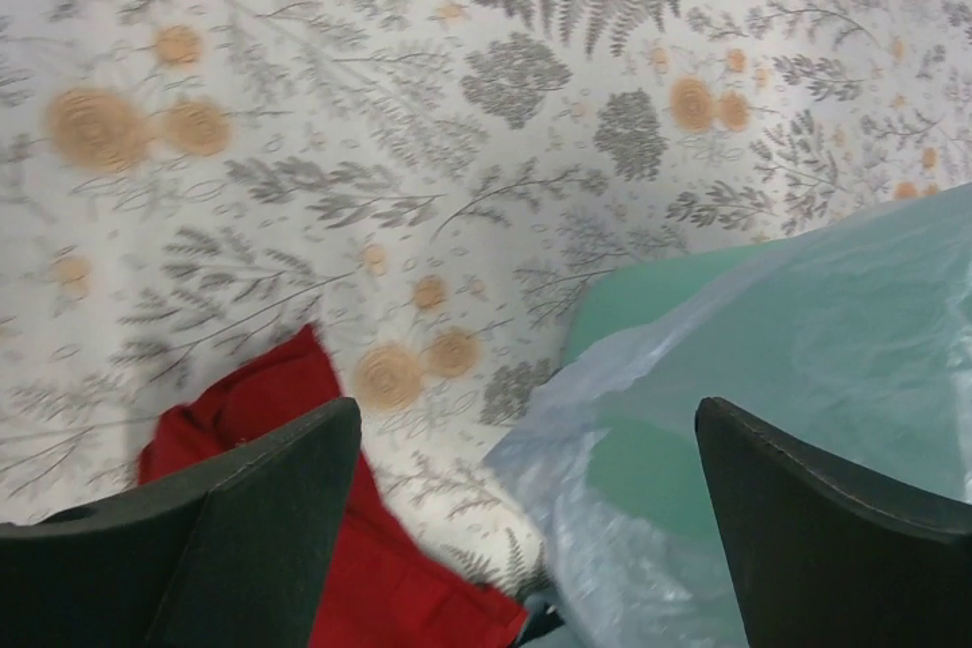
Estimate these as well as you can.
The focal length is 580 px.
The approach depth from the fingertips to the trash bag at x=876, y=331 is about 1.1 inches.
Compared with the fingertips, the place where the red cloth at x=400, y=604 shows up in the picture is lower.
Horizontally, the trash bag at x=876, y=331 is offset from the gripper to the right.
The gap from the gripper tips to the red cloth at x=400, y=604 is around 8.9 inches.
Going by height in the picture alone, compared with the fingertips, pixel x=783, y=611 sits lower.
